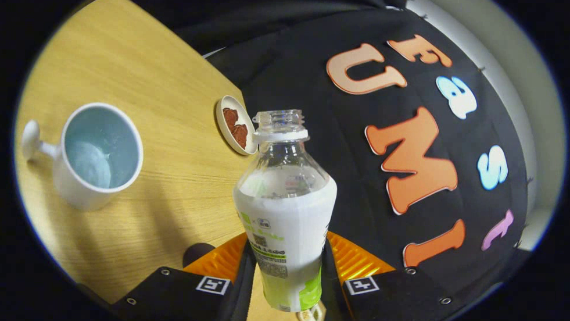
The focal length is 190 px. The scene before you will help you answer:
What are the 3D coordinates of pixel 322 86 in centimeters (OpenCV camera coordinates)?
(14.2, -32.2, 66.3)

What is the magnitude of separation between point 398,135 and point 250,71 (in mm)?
706

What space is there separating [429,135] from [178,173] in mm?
716

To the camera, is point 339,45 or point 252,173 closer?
point 252,173

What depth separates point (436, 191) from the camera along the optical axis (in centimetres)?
47.0

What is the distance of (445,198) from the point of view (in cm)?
45.7

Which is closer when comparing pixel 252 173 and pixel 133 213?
pixel 252 173

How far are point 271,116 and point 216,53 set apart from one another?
1.046 m

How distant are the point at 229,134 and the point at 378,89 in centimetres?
54.1

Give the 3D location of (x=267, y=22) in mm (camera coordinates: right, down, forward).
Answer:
(-94, -785, 709)

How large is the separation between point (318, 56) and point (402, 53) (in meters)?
0.400

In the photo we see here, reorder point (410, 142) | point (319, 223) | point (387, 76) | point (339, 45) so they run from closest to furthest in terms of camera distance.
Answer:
point (319, 223) → point (410, 142) → point (387, 76) → point (339, 45)

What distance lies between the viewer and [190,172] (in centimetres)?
32.6

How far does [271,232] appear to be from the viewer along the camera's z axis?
9.1 centimetres

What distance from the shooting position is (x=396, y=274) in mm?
65

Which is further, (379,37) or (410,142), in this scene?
(379,37)

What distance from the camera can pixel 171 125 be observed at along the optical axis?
0.335m

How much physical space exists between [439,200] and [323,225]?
2.038ft

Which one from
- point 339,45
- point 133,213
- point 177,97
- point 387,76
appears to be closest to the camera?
point 133,213

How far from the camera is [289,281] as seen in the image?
109mm

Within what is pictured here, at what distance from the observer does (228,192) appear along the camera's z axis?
383 mm

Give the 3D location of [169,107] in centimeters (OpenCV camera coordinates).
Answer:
(-25.3, -13.1, 34.7)

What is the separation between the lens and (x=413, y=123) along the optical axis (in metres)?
0.526
